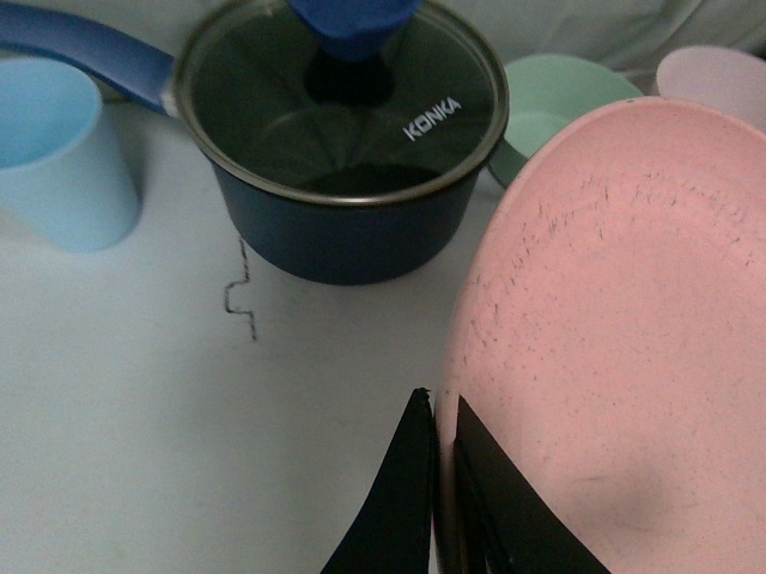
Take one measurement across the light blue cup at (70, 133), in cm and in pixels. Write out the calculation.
Real span ~ 10.1 cm
Edge pixels: (70, 66), (70, 250)
Span in the image = 250 - 66 = 184 px
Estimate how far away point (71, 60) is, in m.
0.240
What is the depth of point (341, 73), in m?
0.241
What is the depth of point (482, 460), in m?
0.077
